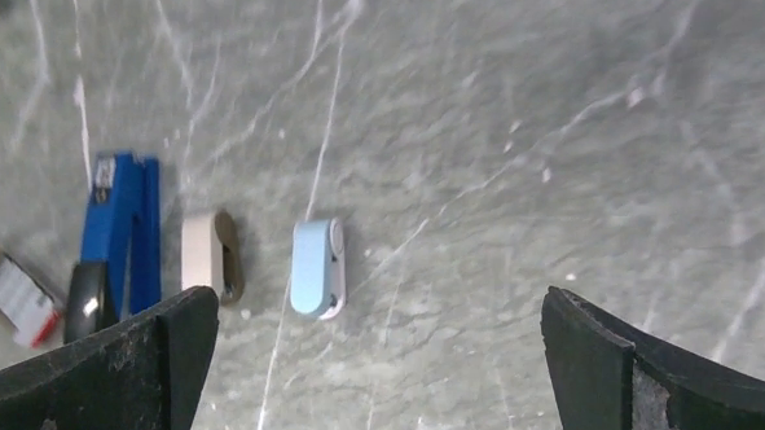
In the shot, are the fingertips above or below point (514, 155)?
below
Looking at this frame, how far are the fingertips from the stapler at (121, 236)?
around 29.8cm
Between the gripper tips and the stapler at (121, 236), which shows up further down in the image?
the gripper tips
